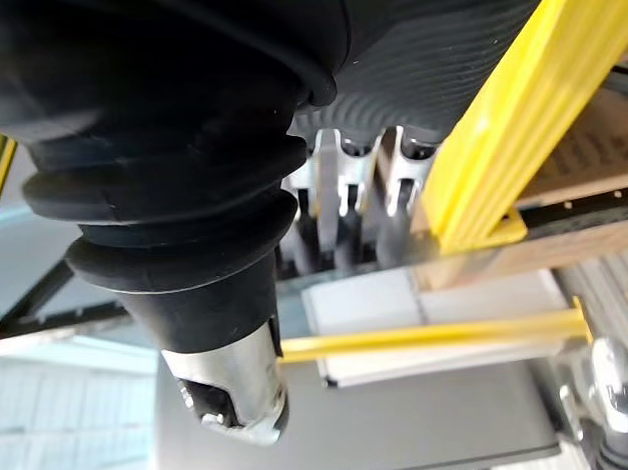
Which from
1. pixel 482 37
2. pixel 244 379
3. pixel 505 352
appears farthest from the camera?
pixel 505 352

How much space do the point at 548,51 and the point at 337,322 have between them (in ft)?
4.440

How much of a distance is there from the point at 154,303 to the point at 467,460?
5.339 ft

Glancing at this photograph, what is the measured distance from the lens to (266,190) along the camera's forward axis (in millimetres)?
74

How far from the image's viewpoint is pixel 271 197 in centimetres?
8.0

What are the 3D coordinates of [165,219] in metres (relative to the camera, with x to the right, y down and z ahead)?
(-0.029, -0.003, 0.060)

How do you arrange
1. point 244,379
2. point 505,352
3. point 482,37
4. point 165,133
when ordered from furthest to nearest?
point 505,352
point 244,379
point 482,37
point 165,133

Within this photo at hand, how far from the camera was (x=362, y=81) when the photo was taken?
8.4 centimetres

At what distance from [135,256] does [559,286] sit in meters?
1.419

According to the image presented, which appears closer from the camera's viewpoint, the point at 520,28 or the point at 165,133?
the point at 165,133

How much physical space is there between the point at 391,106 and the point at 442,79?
1.5 cm

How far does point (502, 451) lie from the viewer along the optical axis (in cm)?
124.9

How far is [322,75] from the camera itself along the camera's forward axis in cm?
6.3

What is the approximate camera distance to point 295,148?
0.071 metres

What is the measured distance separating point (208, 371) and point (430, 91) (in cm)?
10.8

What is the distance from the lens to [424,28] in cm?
6.7

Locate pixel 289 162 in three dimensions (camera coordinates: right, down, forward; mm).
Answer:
(-6, -17, 70)

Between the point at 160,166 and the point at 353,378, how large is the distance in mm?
1488

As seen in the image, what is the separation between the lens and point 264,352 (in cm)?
10.3

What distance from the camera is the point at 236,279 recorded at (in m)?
0.083

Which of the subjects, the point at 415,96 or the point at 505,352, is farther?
the point at 505,352

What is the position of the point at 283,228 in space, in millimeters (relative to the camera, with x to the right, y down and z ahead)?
(-8, -2, 82)

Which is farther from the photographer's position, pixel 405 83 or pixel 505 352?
pixel 505 352
